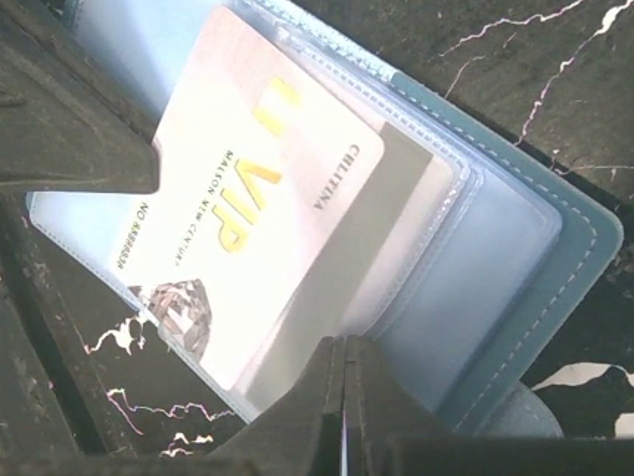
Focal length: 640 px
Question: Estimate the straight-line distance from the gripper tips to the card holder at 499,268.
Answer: Approximately 42mm.

